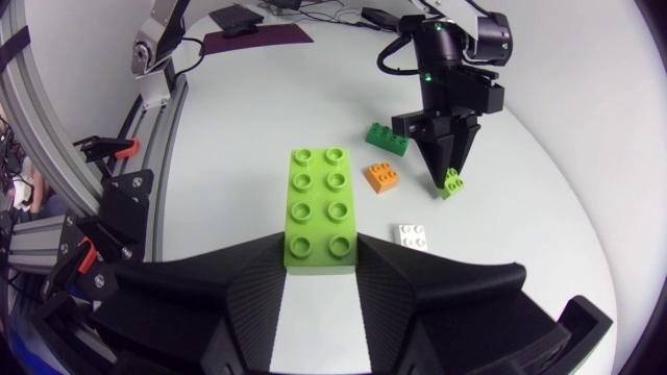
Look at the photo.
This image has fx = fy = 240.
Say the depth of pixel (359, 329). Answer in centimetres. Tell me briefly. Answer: Looking through the camera, pixel (359, 329) is about 19.2 cm away.
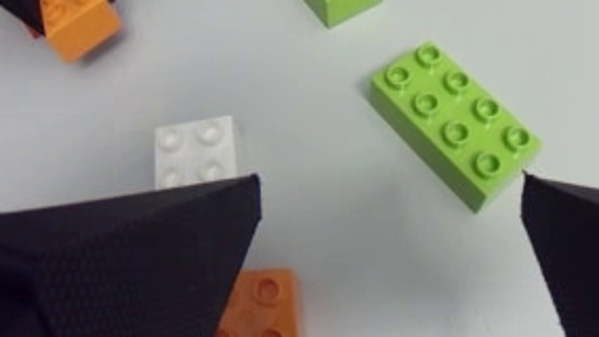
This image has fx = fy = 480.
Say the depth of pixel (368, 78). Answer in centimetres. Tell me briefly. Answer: Looking through the camera, pixel (368, 78) is about 20.2 cm away.
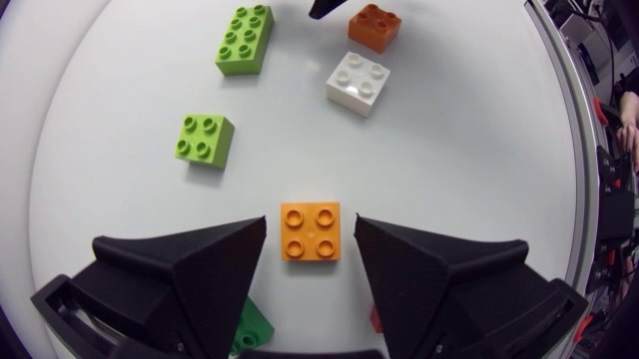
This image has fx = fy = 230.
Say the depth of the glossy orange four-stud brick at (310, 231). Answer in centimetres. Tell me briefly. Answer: Looking through the camera, the glossy orange four-stud brick at (310, 231) is about 11.4 cm away.
